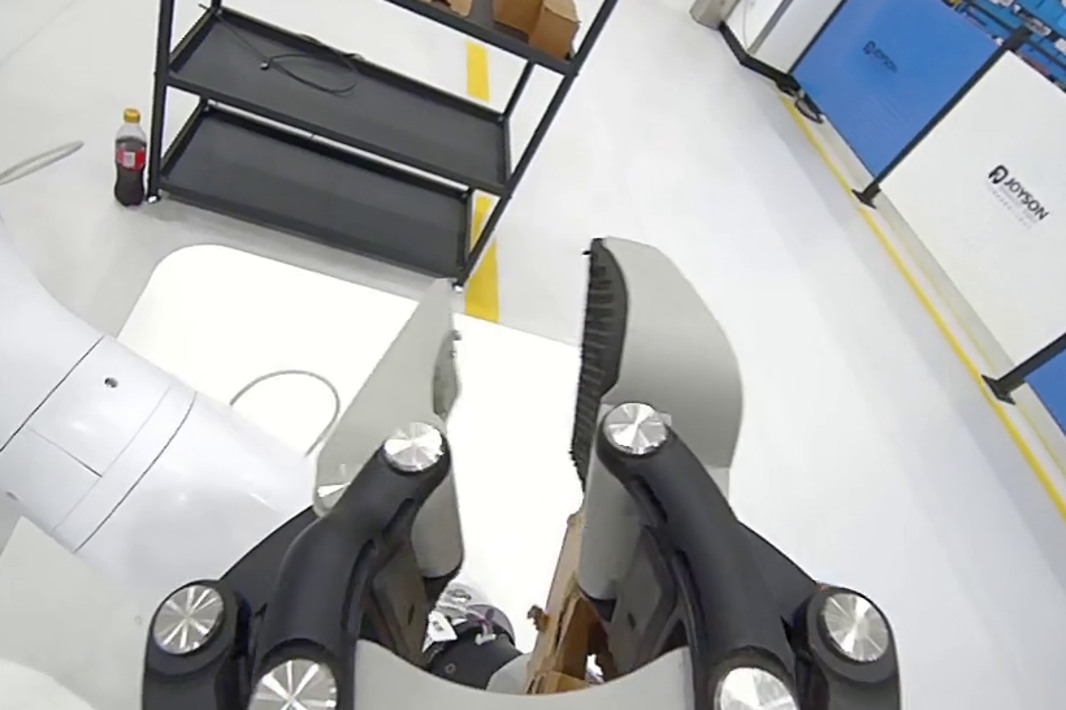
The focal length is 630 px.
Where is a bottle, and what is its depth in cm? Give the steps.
Position in the image: (130, 157)
Edge pixels: (130, 108), (130, 206)
Apparent size = 206 - 108 = 98 px
Real size ≈ 19.3 cm
Depth = focal length × real size / apparent size = 630 × 19.3 / 98 = 124.1 cm
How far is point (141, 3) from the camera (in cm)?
172.3
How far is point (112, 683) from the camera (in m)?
0.352
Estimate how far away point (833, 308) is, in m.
2.352
